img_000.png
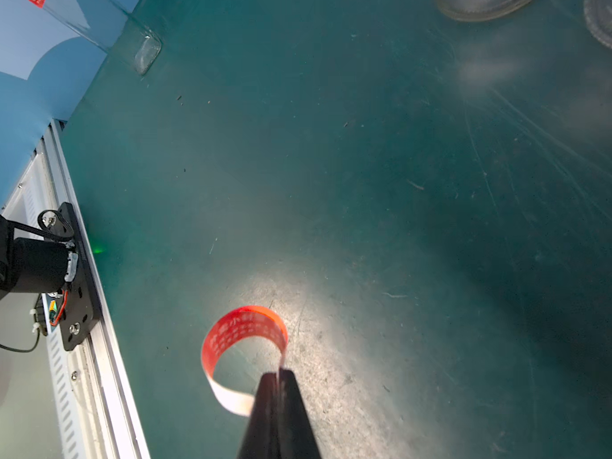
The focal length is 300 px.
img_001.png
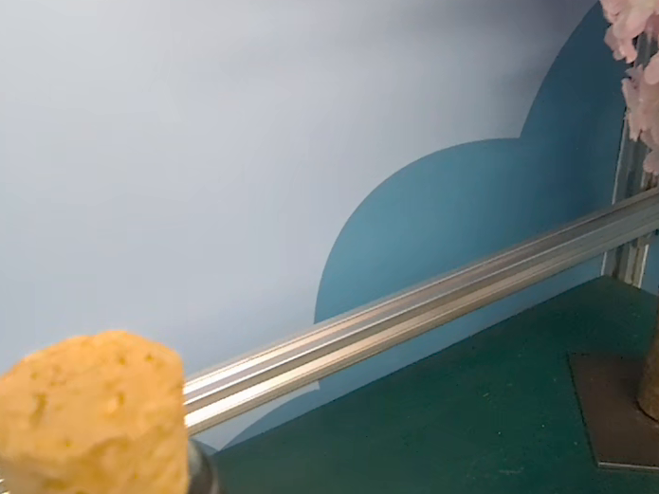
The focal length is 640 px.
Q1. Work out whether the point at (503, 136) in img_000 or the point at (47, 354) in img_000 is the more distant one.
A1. point at (47, 354) in img_000

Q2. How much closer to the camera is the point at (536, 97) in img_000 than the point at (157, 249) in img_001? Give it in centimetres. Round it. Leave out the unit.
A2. 28

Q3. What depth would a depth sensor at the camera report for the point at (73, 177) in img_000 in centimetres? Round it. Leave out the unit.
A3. 44

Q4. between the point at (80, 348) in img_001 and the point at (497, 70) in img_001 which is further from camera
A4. point at (497, 70) in img_001

